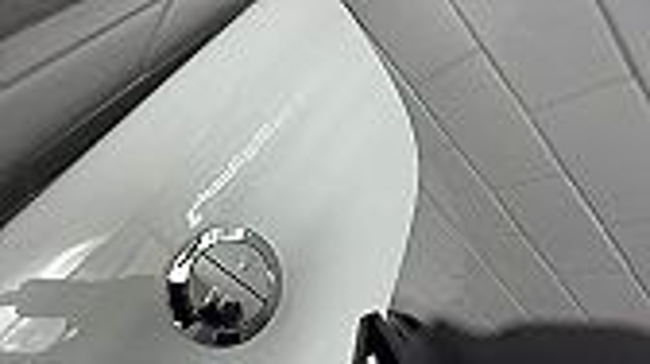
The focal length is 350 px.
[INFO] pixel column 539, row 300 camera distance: 0.502 m
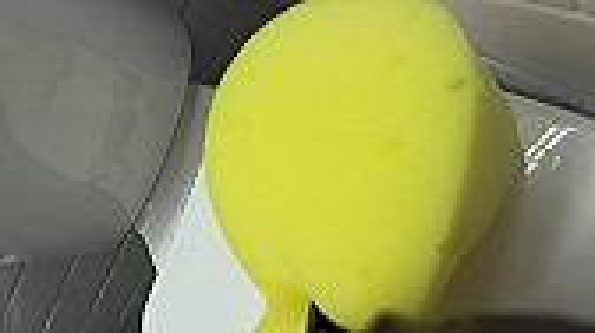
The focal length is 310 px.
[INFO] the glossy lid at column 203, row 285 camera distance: 0.273 m
